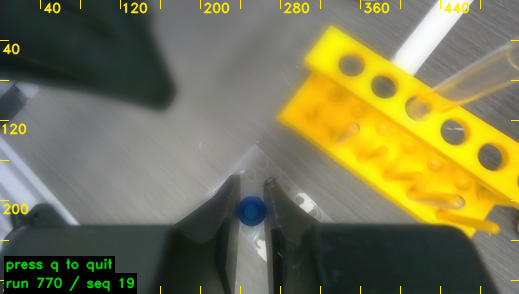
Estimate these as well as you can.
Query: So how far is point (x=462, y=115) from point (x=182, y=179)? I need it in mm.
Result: about 279 millimetres
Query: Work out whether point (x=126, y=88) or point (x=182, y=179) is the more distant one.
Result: point (x=182, y=179)
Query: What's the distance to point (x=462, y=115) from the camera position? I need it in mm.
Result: about 204 millimetres
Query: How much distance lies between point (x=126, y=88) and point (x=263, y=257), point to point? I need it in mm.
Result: about 243 millimetres
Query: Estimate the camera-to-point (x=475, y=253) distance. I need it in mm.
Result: about 32 millimetres
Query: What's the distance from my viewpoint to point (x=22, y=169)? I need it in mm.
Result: about 337 millimetres
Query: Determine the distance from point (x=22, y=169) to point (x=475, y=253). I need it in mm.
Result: about 448 millimetres
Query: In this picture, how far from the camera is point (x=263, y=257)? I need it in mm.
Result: about 288 millimetres
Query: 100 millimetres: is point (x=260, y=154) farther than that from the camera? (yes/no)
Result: yes
